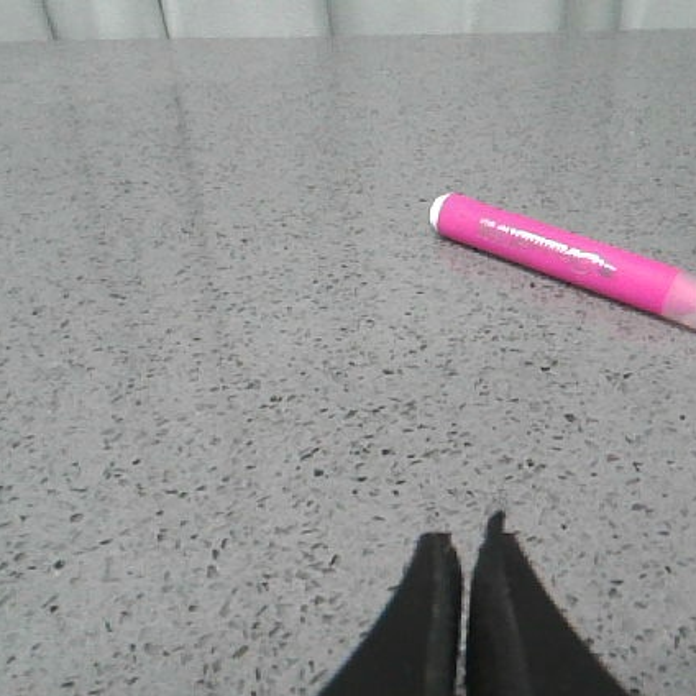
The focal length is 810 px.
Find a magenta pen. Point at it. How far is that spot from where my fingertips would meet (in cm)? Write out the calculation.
Where the fingertips would meet: pixel (464, 591), depth ≈ 11.6 cm
Magenta pen: pixel (606, 271), depth ≈ 25.9 cm
Ahead = object depth - fingertip depth = 25.9 - 11.6 = 14.3 cm
Right of the fingertips ≈ 4.5 cm
Down from the fingertips ≈ -6.2 cm
Straight-line distance = √(ahead² + right² + down²) = √(14.3² + 4.5² + (-6.2)²) = 16.2 cm
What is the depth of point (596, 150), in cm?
37.4
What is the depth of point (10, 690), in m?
0.151
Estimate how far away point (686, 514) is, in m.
0.185
